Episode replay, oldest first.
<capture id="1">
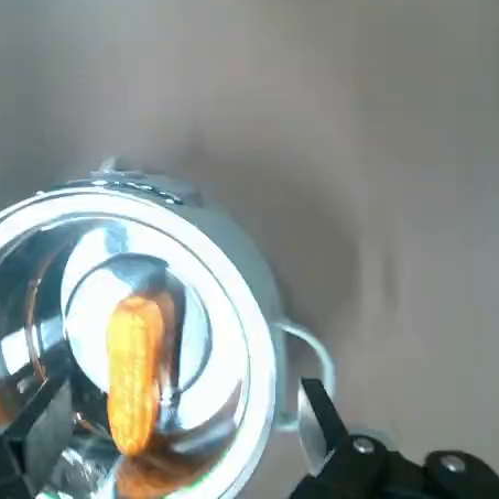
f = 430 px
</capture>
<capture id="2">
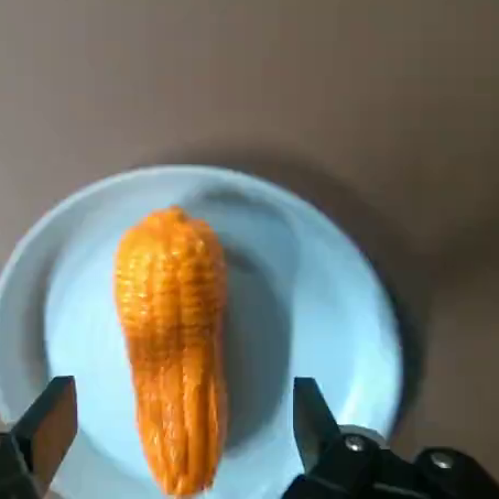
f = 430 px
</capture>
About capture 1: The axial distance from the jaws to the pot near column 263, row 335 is 9.4 centimeters.
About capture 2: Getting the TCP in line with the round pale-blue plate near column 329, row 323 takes 6.2 centimeters right and 1.1 centimeters up.
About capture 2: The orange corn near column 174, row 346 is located 1.5 centimeters from the end effector's fingertips.
